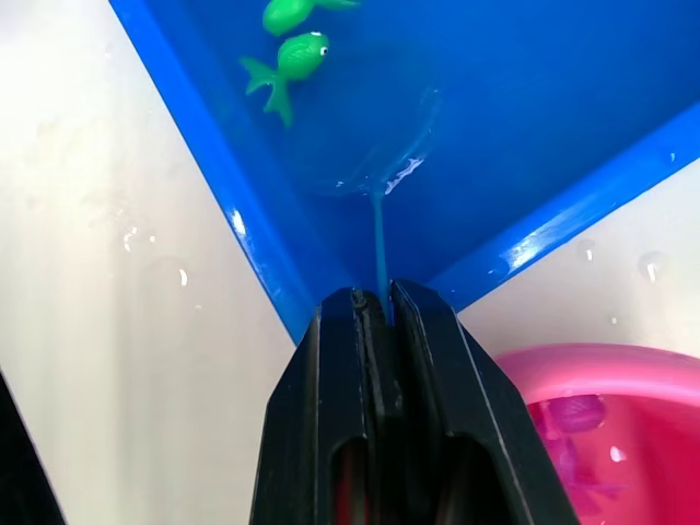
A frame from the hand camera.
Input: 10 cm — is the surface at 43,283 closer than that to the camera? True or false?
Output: false
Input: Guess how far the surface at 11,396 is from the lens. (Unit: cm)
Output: about 22.6 cm
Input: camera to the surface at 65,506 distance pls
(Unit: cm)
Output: about 22.1 cm
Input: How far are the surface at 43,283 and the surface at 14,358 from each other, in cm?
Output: about 4.6 cm
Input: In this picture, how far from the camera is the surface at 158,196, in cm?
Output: about 23.1 cm
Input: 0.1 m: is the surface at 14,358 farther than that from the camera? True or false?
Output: true
